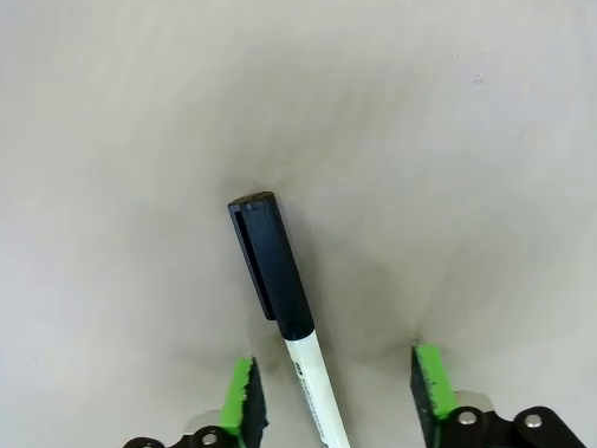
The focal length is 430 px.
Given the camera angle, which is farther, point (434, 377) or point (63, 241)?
point (63, 241)

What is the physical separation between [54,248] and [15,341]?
0.065m

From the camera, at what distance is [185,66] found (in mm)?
131

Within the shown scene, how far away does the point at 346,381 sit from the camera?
6.27 inches

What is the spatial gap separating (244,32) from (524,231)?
0.116 metres

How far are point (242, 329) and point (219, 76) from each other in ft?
0.298

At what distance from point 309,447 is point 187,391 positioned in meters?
0.059

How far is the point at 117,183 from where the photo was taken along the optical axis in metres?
0.145

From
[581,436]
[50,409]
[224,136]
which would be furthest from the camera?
[50,409]

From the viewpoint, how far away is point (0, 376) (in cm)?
18.4

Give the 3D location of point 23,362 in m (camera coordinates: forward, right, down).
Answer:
(0.177, -0.140, 0.068)

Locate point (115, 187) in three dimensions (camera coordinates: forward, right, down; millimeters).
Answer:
(145, -67, -14)

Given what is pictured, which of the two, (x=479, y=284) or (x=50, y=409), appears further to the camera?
(x=50, y=409)

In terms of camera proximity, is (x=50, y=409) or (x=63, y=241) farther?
(x=50, y=409)

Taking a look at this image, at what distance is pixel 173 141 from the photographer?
0.139 m

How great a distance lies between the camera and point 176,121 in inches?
5.38

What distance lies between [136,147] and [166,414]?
0.117m

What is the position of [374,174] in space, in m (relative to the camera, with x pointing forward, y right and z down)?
(0.136, 0.024, -0.016)

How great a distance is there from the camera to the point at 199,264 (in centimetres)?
15.1

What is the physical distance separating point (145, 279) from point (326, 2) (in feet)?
0.383

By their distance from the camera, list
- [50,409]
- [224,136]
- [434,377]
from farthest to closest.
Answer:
[50,409] > [224,136] > [434,377]

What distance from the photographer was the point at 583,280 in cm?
13.8

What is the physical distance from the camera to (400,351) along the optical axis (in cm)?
15.4
